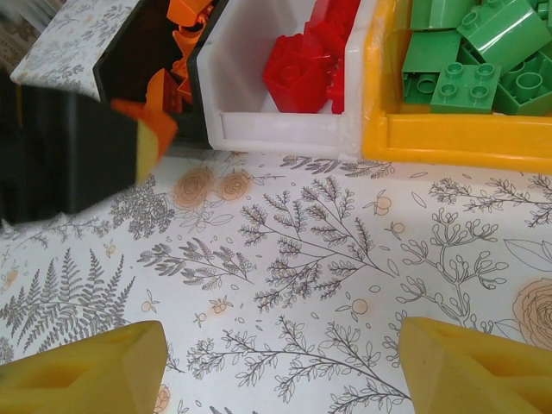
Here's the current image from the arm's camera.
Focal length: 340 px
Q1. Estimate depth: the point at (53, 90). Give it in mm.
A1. 139 millimeters.

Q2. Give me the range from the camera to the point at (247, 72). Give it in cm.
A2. 27.1 centimeters.

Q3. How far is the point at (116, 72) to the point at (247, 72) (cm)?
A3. 12.6 centimeters.

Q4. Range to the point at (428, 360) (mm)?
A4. 78 millimeters.

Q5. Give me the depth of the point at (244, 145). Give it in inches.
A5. 9.8 inches.

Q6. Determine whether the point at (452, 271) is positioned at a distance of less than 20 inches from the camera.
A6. Yes.

